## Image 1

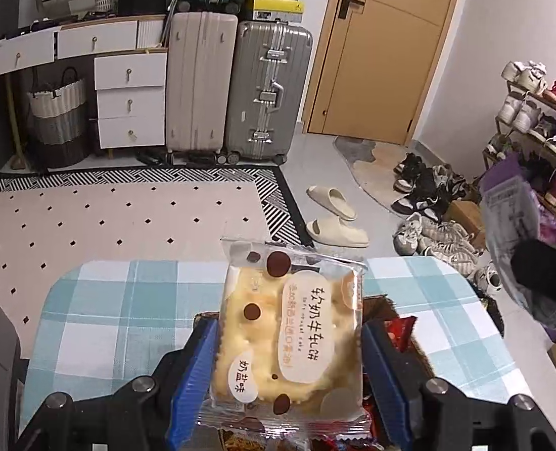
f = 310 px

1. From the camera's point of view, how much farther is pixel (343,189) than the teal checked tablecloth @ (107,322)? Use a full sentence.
Relative to the teal checked tablecloth @ (107,322), pixel (343,189) is further back by 1.56 meters.
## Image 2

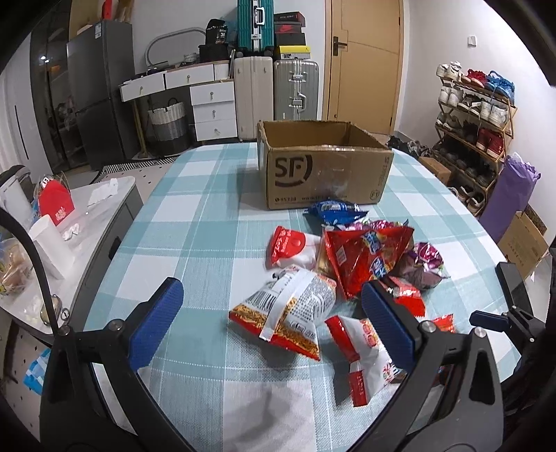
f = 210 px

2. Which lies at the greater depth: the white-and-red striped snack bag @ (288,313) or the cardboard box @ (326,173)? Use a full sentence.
Between the white-and-red striped snack bag @ (288,313) and the cardboard box @ (326,173), the one lying at greater depth is the cardboard box.
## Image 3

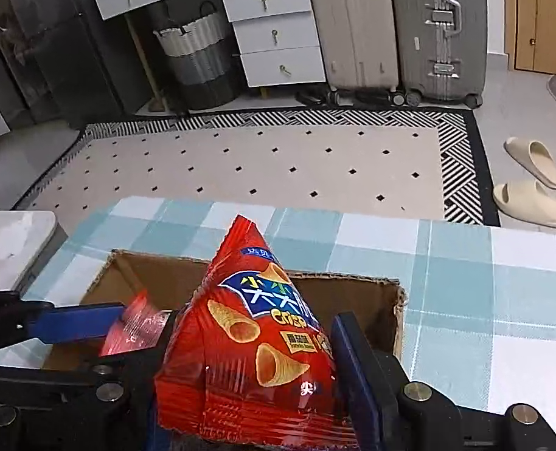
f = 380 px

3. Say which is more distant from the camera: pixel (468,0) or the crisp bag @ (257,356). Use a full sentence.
Ranking pixel (468,0) and the crisp bag @ (257,356) by depth, the farther comes out as pixel (468,0).
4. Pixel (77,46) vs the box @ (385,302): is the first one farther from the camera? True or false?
True
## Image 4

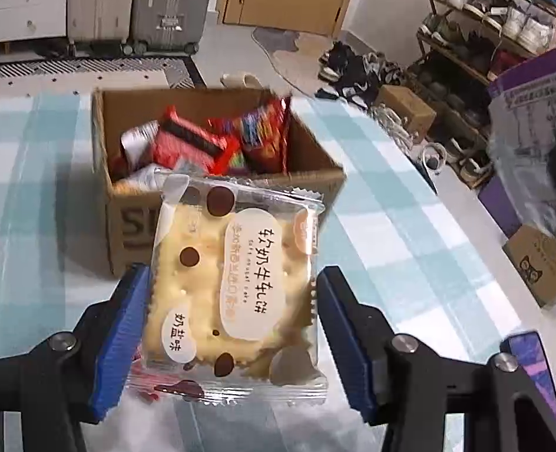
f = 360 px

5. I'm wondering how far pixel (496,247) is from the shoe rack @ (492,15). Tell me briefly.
Straight-line distance, the shoe rack @ (492,15) to pixel (496,247): 1.21 meters.
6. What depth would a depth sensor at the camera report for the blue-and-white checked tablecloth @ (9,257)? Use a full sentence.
The blue-and-white checked tablecloth @ (9,257) lies at roughly 0.31 meters from the camera.
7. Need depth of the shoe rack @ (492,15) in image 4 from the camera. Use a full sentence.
The distance from the camera to the shoe rack @ (492,15) in image 4 is 1.45 meters.
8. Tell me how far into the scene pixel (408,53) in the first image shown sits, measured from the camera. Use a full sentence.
The estimated depth of pixel (408,53) in the first image shown from the camera is 2.19 meters.
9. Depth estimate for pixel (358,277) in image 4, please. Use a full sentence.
The distance from the camera to pixel (358,277) in image 4 is 0.44 meters.
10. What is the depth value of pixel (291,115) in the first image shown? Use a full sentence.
The range from the camera to pixel (291,115) in the first image shown is 1.72 meters.
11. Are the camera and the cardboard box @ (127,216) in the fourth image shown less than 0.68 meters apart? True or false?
True
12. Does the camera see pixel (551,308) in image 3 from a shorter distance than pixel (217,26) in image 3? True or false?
True
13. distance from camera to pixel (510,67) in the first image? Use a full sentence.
Pixel (510,67) in the first image appears at a camera distance of 1.46 meters.
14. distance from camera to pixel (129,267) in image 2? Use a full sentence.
The camera sees pixel (129,267) in image 2 at a depth of 0.30 meters.
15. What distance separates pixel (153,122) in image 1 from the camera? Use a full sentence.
Pixel (153,122) in image 1 is at a depth of 1.57 meters.
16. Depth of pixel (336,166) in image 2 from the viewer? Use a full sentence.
Looking through the camera, pixel (336,166) in image 2 is about 0.35 meters away.
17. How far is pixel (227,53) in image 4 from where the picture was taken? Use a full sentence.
The estimated depth of pixel (227,53) in image 4 from the camera is 2.05 meters.
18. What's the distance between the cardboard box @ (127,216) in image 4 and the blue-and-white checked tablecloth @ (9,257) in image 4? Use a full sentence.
The direct distance between the cardboard box @ (127,216) in image 4 and the blue-and-white checked tablecloth @ (9,257) in image 4 works out to 0.16 meters.
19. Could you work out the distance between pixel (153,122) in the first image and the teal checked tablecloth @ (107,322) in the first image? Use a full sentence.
The distance separating pixel (153,122) in the first image and the teal checked tablecloth @ (107,322) in the first image is roughly 1.45 meters.
